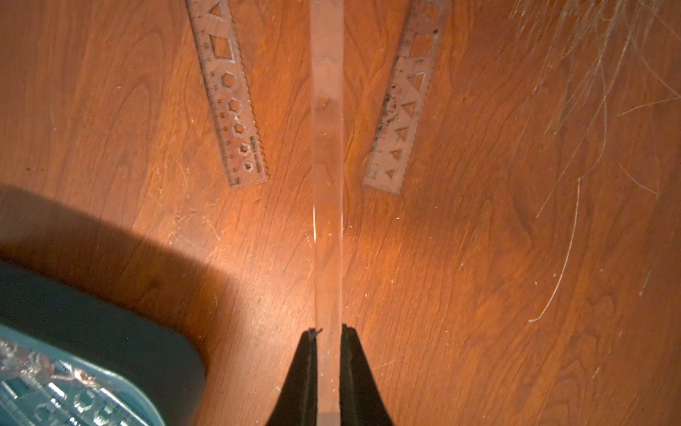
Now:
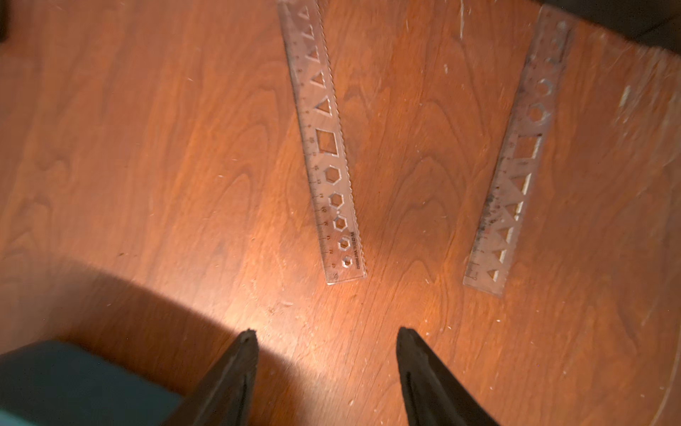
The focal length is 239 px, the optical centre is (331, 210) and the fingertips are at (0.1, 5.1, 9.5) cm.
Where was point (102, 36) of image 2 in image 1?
out of view
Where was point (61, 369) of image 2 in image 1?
out of view
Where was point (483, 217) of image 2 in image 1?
[380, 118]
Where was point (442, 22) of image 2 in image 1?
out of view
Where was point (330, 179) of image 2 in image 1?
[227, 85]
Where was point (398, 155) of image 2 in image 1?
[295, 58]
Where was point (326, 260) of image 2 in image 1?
[227, 165]
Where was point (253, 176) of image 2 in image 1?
[152, 86]
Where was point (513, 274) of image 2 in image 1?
[411, 173]
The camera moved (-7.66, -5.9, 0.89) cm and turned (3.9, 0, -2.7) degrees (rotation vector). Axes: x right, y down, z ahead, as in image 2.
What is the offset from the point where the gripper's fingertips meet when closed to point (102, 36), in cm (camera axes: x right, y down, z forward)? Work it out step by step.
Match in image 1: out of view, so can't triangulate
Depth by eye: about 17.9 cm
Right of the camera: about -17.2 cm
Down from the camera: about -12.2 cm
From the fingertips = (right, down, depth) - fingertips = (-17.2, -12.2, 17.9) - (0.1, 5.1, 9.5) = (-17.3, -17.3, 8.4) cm
Would closing now pinch that exact spot? no
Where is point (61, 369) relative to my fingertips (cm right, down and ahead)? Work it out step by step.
Match in image 1: out of view, so can't triangulate
Depth by eye: about 15.1 cm
Right of the camera: about -17.1 cm
Down from the camera: about 9.4 cm
From the fingertips = (right, down, depth) - fingertips = (-17.1, 9.4, 15.1) - (0.1, 5.1, 9.5) = (-17.2, 4.3, 5.6) cm
Would closing now pinch that exact spot? no
